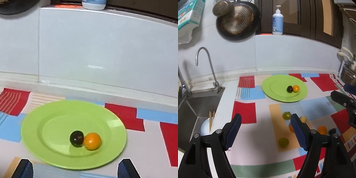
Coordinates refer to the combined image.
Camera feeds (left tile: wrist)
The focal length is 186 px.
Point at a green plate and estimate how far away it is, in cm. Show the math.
Location: (48, 122)
Edge pixels: (20, 129), (126, 140)
Apparent span = √((126 − 20)² + (140 − 129)²) = 107 px
Physical span ≈ 21.5 cm
Distance = focal length × physical span / apparent span = 186 × 21.5 / 107 = 37.4 cm
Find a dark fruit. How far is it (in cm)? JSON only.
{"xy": [76, 138], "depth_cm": 34.6}
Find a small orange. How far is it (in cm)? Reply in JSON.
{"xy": [92, 140], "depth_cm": 34.1}
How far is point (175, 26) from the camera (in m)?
0.369
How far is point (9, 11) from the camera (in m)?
0.388
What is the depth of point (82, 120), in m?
0.427
